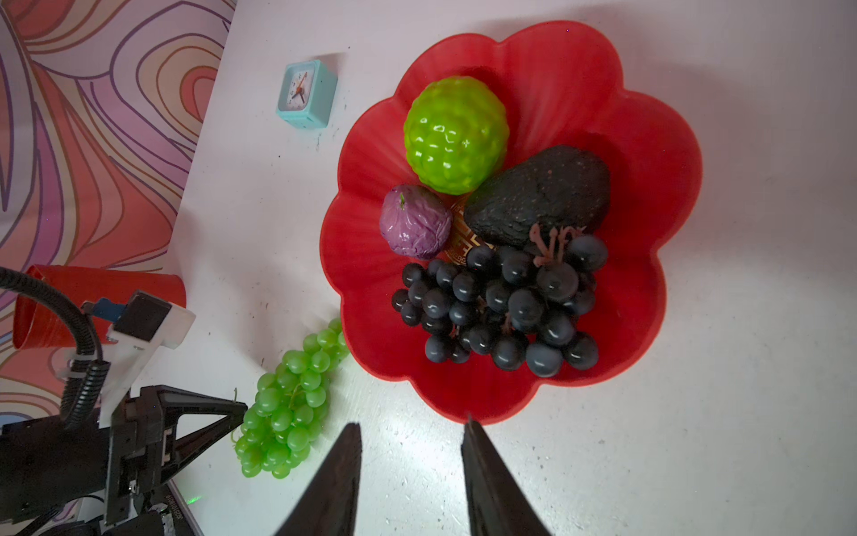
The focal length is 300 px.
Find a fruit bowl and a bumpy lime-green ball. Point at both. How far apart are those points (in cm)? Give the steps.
Fruit bowl: at (551, 71), depth ≈ 20.6 cm
Bumpy lime-green ball: at (456, 129), depth ≈ 20.3 cm
Offset in the image plane ≈ 7.6 cm
Depth offset = 20.6 - 20.3 = 0.3 cm
Distance = √(offset in the image plane² + depth offset²) = √(7.6² + 0.3²) = 7.6 cm
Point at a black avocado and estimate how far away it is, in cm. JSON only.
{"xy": [555, 190], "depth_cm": 18.3}
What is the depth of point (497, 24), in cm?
27.7
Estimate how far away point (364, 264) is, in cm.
28.9
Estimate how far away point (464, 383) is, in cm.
21.0
